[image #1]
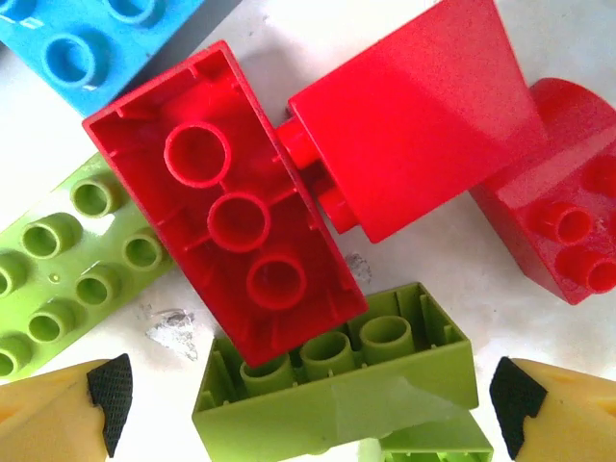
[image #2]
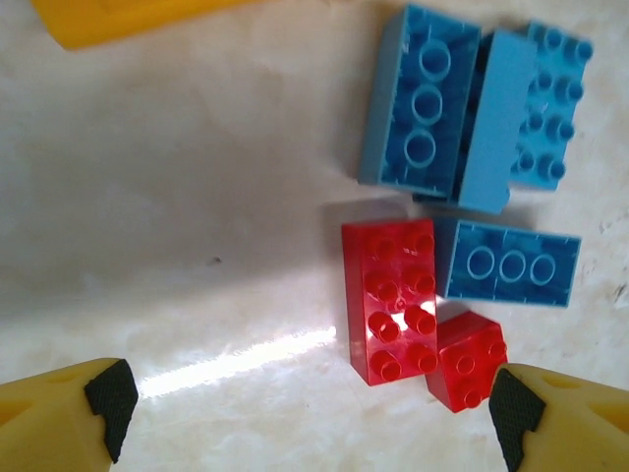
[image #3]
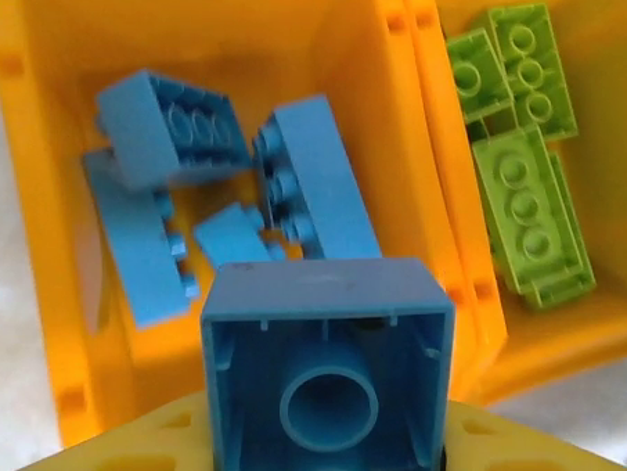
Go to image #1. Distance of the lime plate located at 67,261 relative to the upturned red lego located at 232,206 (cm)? 4.6 cm
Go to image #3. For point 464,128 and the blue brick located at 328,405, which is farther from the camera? Point 464,128
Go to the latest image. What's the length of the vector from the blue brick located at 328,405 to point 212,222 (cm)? 12.9 cm
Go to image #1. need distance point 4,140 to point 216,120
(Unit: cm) 5.6 cm
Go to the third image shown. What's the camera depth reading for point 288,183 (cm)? 18.7 cm
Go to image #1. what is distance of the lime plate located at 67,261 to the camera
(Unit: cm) 9.4 cm
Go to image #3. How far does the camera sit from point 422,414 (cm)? 7.3 cm
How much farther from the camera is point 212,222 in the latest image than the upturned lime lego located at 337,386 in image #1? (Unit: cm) 11.3 cm
